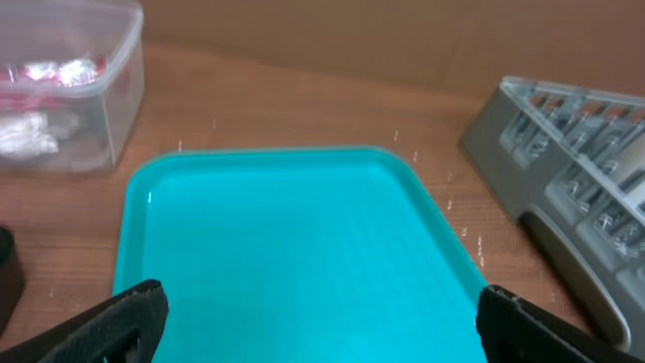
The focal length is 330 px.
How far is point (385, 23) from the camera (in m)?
0.526
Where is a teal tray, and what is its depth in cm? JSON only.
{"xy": [296, 243], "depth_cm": 30.5}
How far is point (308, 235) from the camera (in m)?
0.315
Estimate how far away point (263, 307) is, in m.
0.257
